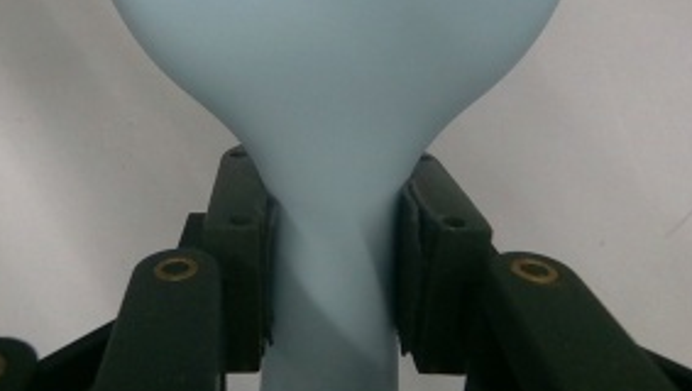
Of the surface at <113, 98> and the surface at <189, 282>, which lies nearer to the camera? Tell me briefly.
The surface at <189, 282> is closer to the camera.
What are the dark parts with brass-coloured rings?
The gripper's jaws
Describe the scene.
Two dark gripper jaws are closed around the narrow part of a smooth, pale blue object. Its wider part runs out of view at the top, so it's not clear exactly what it is. The background is a plain, light grey surface.
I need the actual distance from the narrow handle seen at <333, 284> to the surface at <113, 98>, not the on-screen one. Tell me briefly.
Best guess: 121 millimetres.
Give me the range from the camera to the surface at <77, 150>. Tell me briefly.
It's about 166 millimetres away.
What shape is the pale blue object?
It has a narrow stem that flares out into a wider, rounded part at the top.
